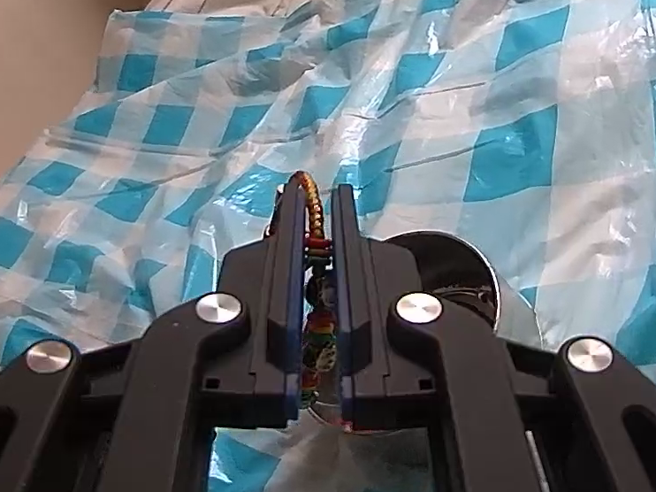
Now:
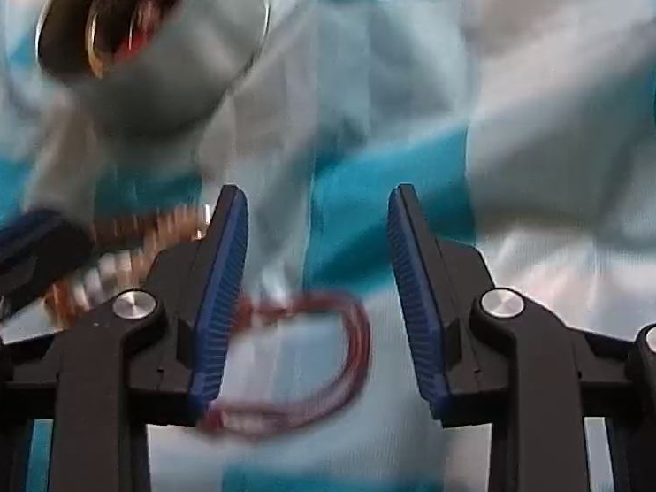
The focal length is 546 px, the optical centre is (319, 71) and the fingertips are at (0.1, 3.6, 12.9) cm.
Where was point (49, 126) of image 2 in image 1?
[297, 433]
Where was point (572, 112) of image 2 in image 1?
out of view
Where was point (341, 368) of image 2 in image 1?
out of view
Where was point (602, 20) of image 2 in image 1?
out of view
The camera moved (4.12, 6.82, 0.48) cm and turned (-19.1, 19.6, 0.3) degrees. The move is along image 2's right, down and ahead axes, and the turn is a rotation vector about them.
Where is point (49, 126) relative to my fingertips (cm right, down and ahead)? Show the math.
Same point in image 1: (297, 433)
Lens distortion: too large to triangulate
Depth by eye ≈ 25.3 cm
Right of the camera ≈ -13.7 cm
Down from the camera ≈ 2.8 cm
From the fingertips = (right, down, depth) - fingertips = (-13.7, 2.8, 25.3) - (0.1, 3.6, 12.9) = (-13.8, -0.8, 12.4) cm
If I closed now, would that point be between the fingertips? no
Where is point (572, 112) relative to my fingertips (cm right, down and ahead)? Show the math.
Same point in image 1: out of view, so can't triangulate
Depth by eye ≈ 13.1 cm
Right of the camera ≈ 6.6 cm
Down from the camera ≈ 1.1 cm
From the fingertips = (right, down, depth) - fingertips = (6.6, 1.1, 13.1) - (0.1, 3.6, 12.9) = (6.5, -2.5, 0.2) cm
If I closed now, would that point be between the fingertips? no
